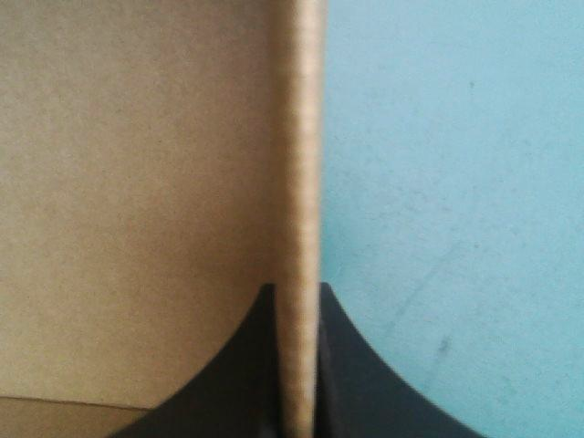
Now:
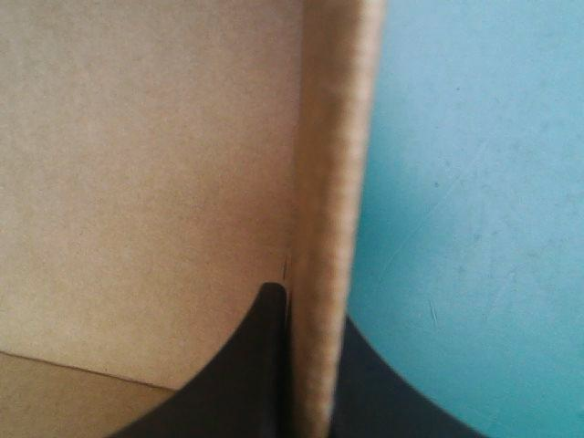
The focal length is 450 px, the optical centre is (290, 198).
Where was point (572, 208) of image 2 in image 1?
[384, 220]
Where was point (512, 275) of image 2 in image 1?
[340, 267]
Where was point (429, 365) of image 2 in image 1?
hidden
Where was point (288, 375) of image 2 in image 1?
on the gripper
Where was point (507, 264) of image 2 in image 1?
[337, 259]
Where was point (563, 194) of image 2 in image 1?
[378, 210]
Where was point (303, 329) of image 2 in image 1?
on the gripper
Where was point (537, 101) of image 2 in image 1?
[364, 141]
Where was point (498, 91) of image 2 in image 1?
[338, 130]
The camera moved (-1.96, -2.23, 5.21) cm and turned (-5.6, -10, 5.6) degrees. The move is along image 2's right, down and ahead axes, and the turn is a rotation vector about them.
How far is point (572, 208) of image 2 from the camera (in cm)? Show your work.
Same point in image 1: (384, 220)
Lens distortion: small
With the camera's turn undone = (384, 220) rotated by (5.6, 10, -5.6) degrees = (470, 162)
Parallax in x = 470 - 572 = -102 px
Pixels from centre = 470 - 290 = 180 px
Depth = (focal length * move right - pixels from centre * move ahead) / parallax = (450 * (-1.96) - 180 * 5.21) / (-102) = (-882 - 937.8) / (-102) = -1819.8 / (-102) = 17.8 cm
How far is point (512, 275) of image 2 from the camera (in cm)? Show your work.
Same point in image 1: (340, 267)
Lens distortion: small
With the camera's turn undone = (340, 267) rotated by (5.6, 10, -5.6) degrees = (426, 215)
Parallax in x = 426 - 512 = -86 px
Pixels from centre = 426 - 290 = 136 px
Depth = (focal length * move right - pixels from centre * move ahead) / parallax = (450 * (-1.96) - 136 * 5.21) / (-86) = (-882 - 708.56) / (-86) = -1590.56 / (-86) = 18.5 cm
